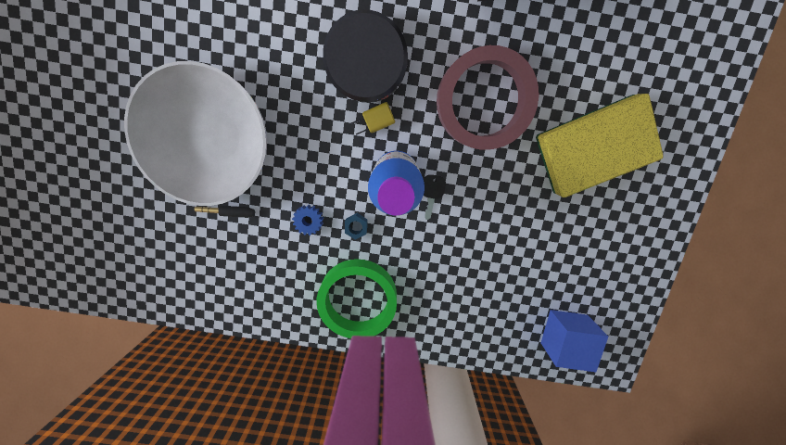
Measured from the fingertips, the nut is 35 centimeters away.
Measured from the fingertips, the can is 34 centimeters away.
Measured from the fingertips, pixel x=430, y=106 is 36 centimeters away.
